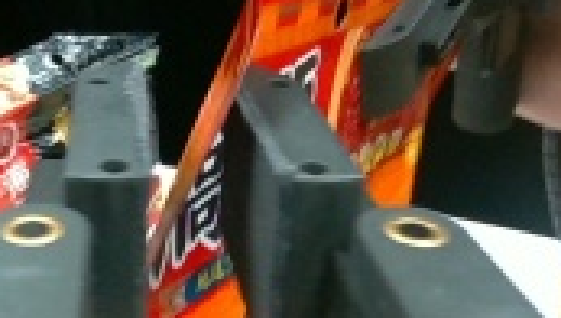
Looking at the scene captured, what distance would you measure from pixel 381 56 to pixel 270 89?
76mm

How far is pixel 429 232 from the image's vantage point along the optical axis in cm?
8.1

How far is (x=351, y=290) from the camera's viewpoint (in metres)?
0.08

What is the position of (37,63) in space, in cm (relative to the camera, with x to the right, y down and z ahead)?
(-14.2, -5.6, 39.4)

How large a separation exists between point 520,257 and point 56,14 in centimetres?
116.6

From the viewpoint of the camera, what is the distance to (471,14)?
8.06 inches

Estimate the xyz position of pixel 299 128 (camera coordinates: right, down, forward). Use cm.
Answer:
(0.2, -0.4, 9.7)

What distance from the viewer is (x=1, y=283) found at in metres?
0.07

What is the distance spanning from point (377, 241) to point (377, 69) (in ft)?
0.36

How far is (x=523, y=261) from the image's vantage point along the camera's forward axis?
0.59 m

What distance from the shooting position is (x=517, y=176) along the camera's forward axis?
1.10m

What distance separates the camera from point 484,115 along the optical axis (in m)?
0.30

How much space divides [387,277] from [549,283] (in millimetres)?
540

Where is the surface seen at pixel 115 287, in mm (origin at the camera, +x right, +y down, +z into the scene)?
(-20, 16, 85)

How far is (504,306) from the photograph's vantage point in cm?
6.9

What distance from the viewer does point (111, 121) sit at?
9.7cm

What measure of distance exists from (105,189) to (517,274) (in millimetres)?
541
